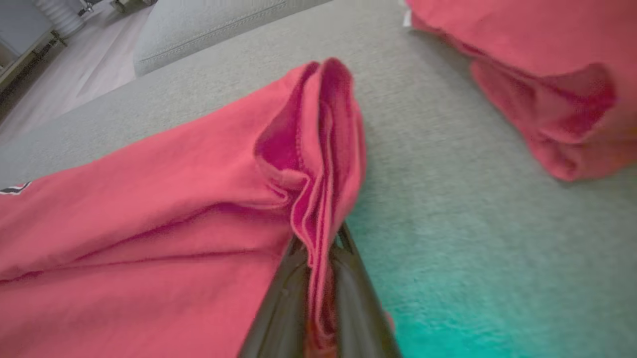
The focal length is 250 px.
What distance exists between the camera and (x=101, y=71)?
139.7 cm

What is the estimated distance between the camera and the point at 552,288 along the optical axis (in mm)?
78

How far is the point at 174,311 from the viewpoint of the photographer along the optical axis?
0.322 ft

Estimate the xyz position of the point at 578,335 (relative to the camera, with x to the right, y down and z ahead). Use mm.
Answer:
(81, 43, 71)

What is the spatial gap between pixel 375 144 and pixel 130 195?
12.5 centimetres

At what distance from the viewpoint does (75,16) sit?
6.946 ft

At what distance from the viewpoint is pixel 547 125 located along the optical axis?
0.091 meters

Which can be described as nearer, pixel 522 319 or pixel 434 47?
pixel 522 319

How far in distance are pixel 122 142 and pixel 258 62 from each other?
0.118m

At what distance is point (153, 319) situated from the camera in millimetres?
99

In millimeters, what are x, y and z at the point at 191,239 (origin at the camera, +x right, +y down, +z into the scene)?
(-55, 18, 107)

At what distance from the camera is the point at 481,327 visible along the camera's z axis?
77 millimetres

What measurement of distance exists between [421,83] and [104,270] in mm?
187

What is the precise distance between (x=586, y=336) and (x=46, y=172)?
0.329 meters

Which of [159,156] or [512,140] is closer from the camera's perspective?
[512,140]

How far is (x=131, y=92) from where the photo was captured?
0.230 metres
